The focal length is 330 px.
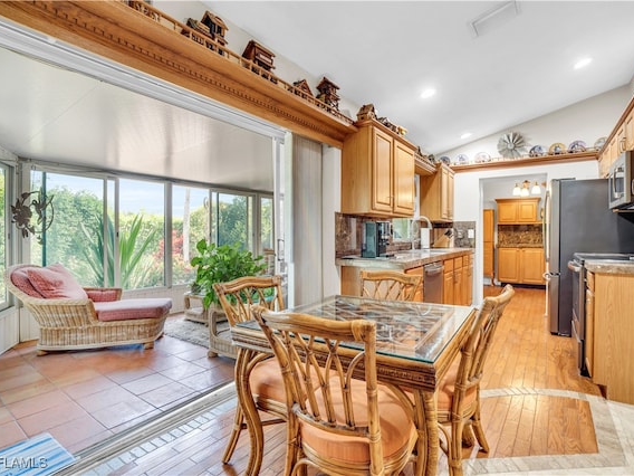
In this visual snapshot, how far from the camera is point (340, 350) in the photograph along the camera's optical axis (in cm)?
119

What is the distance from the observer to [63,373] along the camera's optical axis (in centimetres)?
292

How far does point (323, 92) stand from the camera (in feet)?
9.31

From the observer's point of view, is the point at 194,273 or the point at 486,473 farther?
the point at 194,273

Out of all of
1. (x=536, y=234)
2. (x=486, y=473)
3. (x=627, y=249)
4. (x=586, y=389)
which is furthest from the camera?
(x=536, y=234)

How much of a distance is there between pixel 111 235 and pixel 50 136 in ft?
5.50

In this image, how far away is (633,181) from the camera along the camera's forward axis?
98.8 inches

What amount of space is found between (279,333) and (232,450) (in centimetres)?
95

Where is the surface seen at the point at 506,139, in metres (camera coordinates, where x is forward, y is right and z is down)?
(5.41, 3.15, -1.64)

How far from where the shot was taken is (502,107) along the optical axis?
4570 millimetres

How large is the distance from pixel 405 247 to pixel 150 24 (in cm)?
409

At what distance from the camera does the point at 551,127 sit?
5152 mm

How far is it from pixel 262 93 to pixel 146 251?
12.6ft

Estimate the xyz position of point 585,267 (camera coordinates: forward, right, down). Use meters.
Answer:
(2.45, 2.04, 0.23)

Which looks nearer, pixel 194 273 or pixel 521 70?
pixel 521 70

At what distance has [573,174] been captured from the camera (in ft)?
16.2

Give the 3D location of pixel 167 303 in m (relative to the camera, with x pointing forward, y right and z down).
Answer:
(3.73, -1.65, 0.73)

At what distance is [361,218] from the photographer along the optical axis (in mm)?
3608

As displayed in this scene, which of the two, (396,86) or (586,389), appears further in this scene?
(396,86)

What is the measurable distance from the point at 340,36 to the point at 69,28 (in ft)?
5.66

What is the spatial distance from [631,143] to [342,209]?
2.53 m

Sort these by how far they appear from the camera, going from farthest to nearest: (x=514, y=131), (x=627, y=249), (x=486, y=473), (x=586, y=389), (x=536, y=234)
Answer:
(x=536, y=234)
(x=514, y=131)
(x=627, y=249)
(x=586, y=389)
(x=486, y=473)

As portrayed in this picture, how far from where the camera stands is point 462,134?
5.25 m
